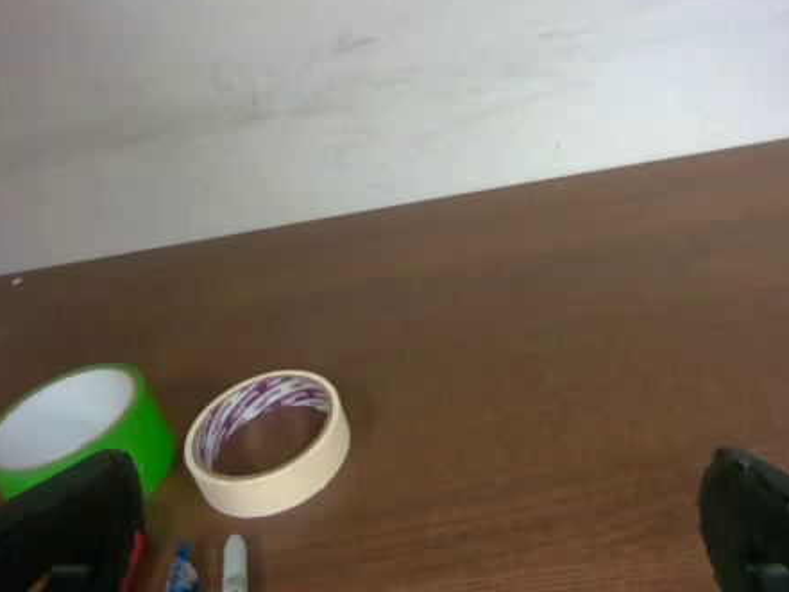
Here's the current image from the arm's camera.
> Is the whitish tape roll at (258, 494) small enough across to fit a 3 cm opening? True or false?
False.
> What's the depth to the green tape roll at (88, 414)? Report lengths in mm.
360 mm from the camera.
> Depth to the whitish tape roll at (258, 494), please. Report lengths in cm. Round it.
Somewhere near 30 cm.
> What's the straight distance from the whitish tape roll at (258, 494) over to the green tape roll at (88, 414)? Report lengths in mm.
About 142 mm.
